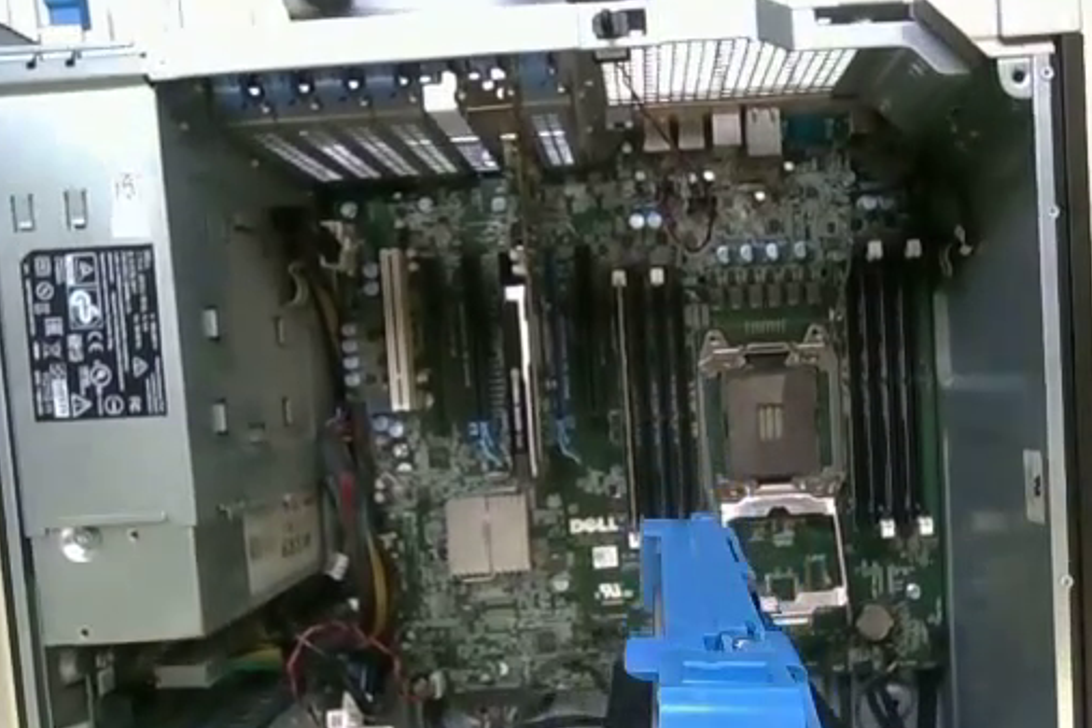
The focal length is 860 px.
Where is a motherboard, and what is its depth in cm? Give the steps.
Position in the image: (670, 332)
Edge pixels: (366, 433), (934, 400)
Size in the image = √((934 − 366)² + (433 − 400)²) = 569 px
Actual size ≈ 31.3 cm
Depth = focal length × actual size ÷ size in the image = 860 × 31.3 ÷ 569 = 47.3 cm
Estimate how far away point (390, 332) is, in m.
0.456
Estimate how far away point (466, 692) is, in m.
0.483
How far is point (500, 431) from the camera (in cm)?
47.1
